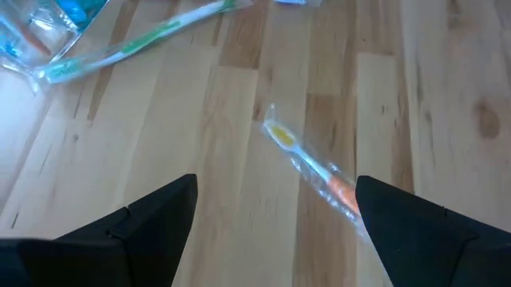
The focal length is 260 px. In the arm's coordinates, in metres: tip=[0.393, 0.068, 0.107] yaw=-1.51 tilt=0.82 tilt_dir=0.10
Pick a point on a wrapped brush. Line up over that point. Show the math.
Wrapped brush: at (311, 166)
Going straight down, the gripper lands at: (275, 226)
Gap right in the image: about 0.030 m
Gap up in the image: about 0.044 m
Image right, in the arm's axes = (cos(yaw), sin(yaw)) = (cos(-1.51), sin(-1.51)) = (0.061, -0.998)
Image up, in the arm's axes = (-sin(yaw), cos(yaw)) = (0.998, 0.061)
Move = gap right * image right + gap up * image up = 0.030 * (0.061, -0.998) + 0.044 * (0.998, 0.061) = (0.046, -0.027) m
New position = tip + move = (0.393, 0.068) + (0.046, -0.027) = (0.439, 0.041) m
Length of the move = sqrt(0.046^2 + (-0.027)^2) = 0.053 m
Lined up before moving (within 0.02 m)? 0.053 >= 0.02, so no
